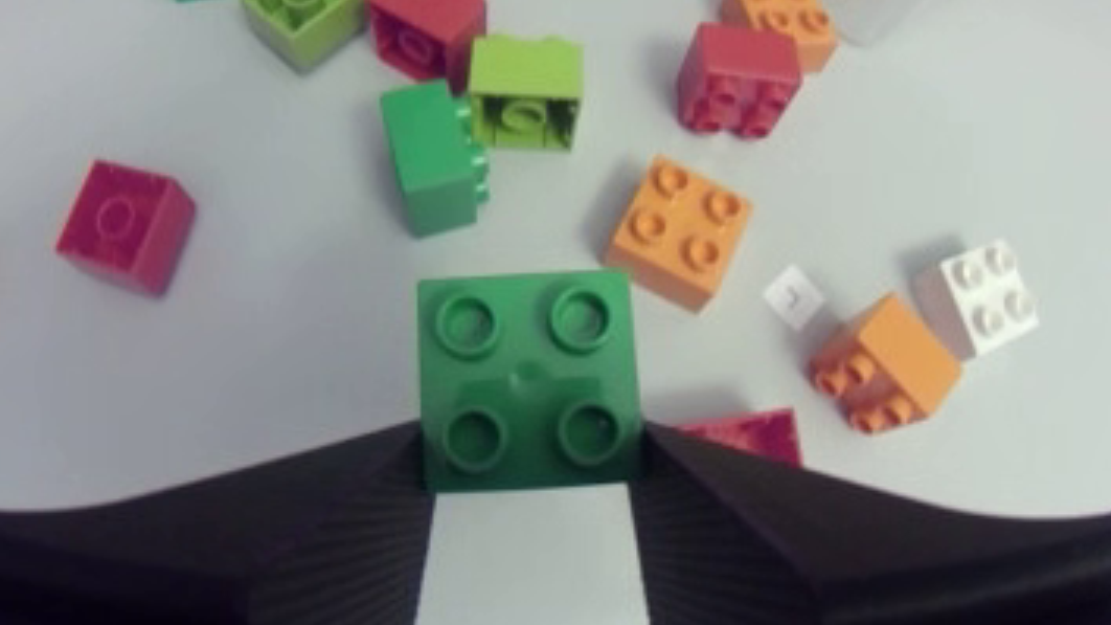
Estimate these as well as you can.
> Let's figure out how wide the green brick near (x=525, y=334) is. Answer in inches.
~1.1 in
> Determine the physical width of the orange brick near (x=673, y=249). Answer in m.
~0.030 m
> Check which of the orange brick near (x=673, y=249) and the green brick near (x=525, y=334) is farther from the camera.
the orange brick
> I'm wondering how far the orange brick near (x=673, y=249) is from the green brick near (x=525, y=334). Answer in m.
~0.100 m
